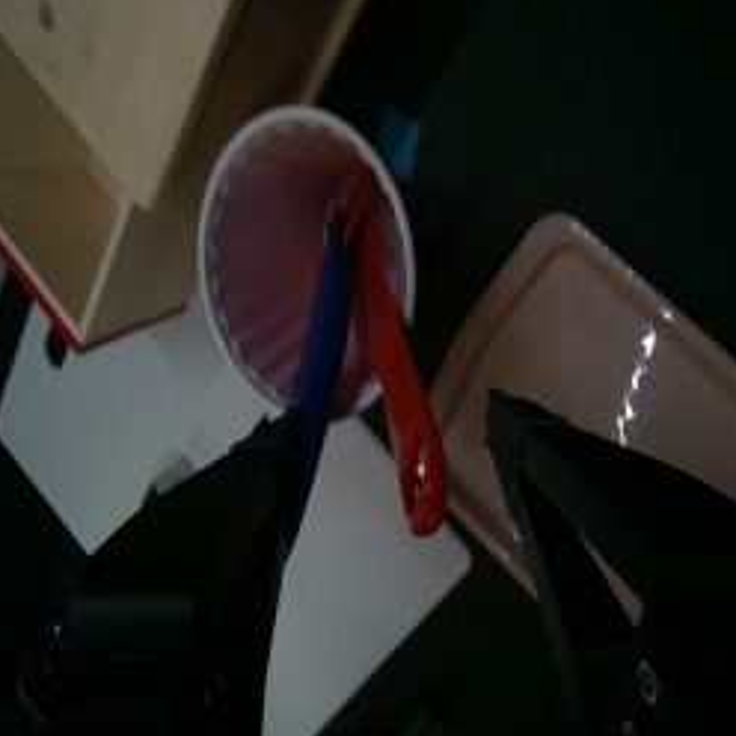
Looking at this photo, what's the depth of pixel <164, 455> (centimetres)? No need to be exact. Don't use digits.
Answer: Thirty-eight centimetres.
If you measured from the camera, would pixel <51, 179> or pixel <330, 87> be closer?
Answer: Pixel <330, 87>.
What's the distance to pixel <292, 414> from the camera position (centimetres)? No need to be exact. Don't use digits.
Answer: Thirteen centimetres.
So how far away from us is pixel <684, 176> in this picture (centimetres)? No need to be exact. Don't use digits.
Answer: Twenty-four centimetres.
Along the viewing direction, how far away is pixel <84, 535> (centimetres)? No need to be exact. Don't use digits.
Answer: Forty-three centimetres.
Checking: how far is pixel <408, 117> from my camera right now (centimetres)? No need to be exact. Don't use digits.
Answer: Twenty-eight centimetres.
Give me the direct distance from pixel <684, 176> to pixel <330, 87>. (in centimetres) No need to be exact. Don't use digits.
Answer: Twenty centimetres.
